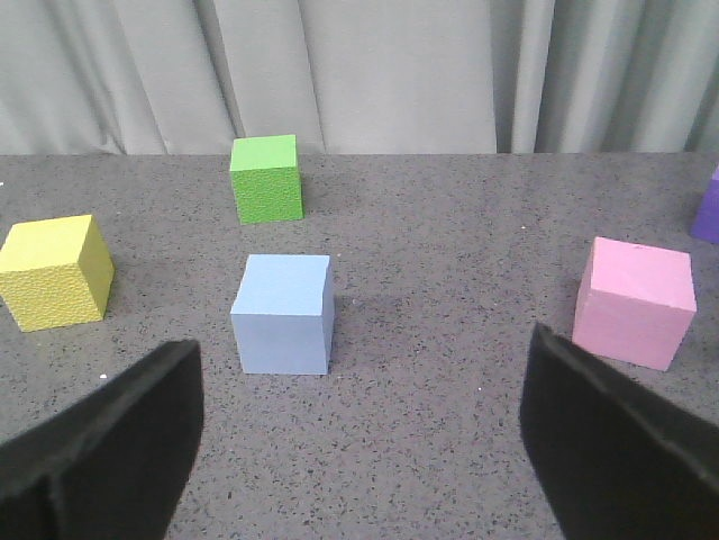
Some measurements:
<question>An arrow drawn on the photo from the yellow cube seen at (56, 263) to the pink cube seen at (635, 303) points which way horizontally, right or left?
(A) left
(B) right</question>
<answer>(B) right</answer>
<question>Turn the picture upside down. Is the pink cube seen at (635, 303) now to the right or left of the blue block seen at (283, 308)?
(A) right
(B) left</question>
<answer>(B) left</answer>
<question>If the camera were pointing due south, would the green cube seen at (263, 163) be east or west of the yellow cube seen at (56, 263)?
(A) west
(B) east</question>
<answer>(A) west</answer>
